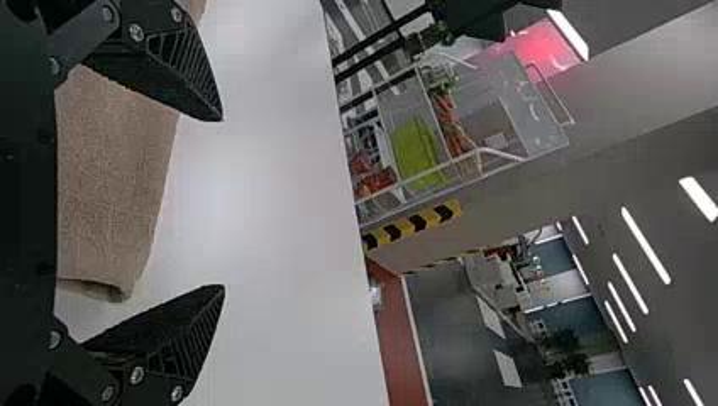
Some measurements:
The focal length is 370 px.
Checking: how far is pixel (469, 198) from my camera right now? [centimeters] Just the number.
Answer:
240.8
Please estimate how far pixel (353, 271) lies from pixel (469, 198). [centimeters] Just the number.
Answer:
192.7
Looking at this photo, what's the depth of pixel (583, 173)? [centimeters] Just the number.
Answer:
228.2
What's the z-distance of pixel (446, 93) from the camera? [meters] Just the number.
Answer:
2.085
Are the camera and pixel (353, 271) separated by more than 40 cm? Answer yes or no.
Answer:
yes
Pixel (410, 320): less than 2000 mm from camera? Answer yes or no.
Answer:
no
